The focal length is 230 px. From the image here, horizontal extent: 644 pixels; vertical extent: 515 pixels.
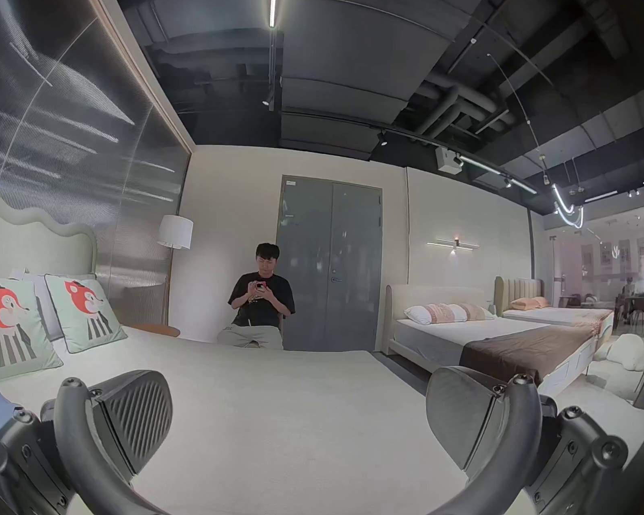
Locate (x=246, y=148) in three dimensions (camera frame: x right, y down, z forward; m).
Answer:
(-1.061, -1.582, 2.971)

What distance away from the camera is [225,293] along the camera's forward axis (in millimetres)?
2698

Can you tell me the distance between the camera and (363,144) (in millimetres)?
2919

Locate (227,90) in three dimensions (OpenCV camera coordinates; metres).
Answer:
(-1.440, -2.682, 2.831)

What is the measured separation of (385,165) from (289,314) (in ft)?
8.89

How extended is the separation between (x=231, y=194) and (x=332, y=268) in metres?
1.69

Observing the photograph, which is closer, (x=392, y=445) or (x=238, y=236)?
(x=392, y=445)

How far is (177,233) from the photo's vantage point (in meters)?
1.95

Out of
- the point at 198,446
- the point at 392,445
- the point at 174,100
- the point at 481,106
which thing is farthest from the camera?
the point at 174,100

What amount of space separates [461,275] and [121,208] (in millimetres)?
4535

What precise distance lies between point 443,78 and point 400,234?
92.40 inches

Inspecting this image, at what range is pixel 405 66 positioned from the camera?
1500 millimetres

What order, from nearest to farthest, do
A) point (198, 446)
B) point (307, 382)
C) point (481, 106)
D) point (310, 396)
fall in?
point (198, 446) → point (310, 396) → point (307, 382) → point (481, 106)

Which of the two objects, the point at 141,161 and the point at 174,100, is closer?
the point at 141,161

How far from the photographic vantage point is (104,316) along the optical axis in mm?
800

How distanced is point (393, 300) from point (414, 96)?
3.13 meters

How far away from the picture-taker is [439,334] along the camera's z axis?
1.97 m

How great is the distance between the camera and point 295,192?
9.967 feet

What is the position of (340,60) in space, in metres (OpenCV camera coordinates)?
(0.200, -1.713, 1.522)

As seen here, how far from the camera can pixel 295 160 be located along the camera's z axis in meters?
3.08

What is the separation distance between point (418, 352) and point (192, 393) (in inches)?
87.48

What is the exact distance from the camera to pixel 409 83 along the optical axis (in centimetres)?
171.0
